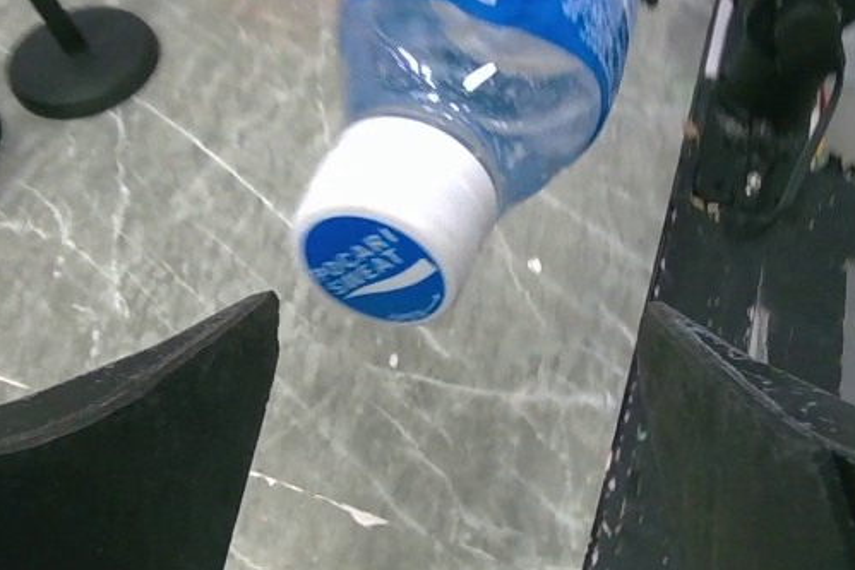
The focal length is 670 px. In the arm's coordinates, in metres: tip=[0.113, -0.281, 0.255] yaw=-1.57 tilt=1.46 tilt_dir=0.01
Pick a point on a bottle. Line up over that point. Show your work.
Bottle: pixel (484, 26)
Spot straight below the gripper: (457, 314)
Offset right in the picture ≈ 0.005 m
Offset up in the picture ≈ 0.032 m
Picture right, in the arm's axes = (cos(yaw), sin(yaw)) = (cos(-1.57), sin(-1.57)) = (0.001, -1.000)
Picture up, in the arm's axes = (-sin(yaw), cos(yaw)) = (1.000, 0.001)
Move = offset right × picture right + offset up × picture up = 0.005 × (0.001, -1.000) + 0.032 × (1.000, 0.001) = (0.032, -0.005) m
Target = tip + move = (0.113, -0.281) + (0.032, -0.005) = (0.145, -0.286) m
Distance to move = √(0.032² + (-0.005)²) = 0.032 m
Lined up before moving (within 0.02 m)? 0.032 ≥ 0.02, so no
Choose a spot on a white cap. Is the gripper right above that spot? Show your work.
White cap: pixel (396, 214)
Spot straight below the gripper: (457, 314)
Offset right in the picture ≈ -0.007 m
Offset up in the picture ≈ -0.008 m, ignoring height (the point only appears above the landing spot because of the viewpoint)
Picture right, in the arm's axes = (cos(yaw), sin(yaw)) = (cos(-1.57), sin(-1.57)) = (0.001, -1.000)
Picture up, in the arm's axes = (-sin(yaw), cos(yaw)) = (1.000, 0.001)
Move = offset right × picture right + offset up × picture up = -0.007 × (0.001, -1.000) + (-0.008) × (1.000, 0.001) = (-0.008, 0.007) m
Target = tip + move = (0.113, -0.281) + (-0.008, 0.007) = (0.105, -0.274) m
Distance to move = √((-0.008)² + 0.007²) = 0.011 m
Lined up (within 0.02 m)? 0.011 < 0.02, so yes
